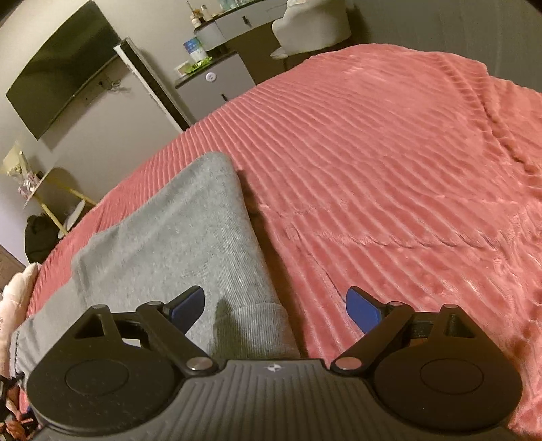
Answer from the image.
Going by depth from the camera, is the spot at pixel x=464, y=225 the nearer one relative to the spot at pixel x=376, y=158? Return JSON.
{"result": true}
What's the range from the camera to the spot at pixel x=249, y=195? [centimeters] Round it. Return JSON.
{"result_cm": 28}
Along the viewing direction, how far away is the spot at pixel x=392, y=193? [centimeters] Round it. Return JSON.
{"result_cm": 20}
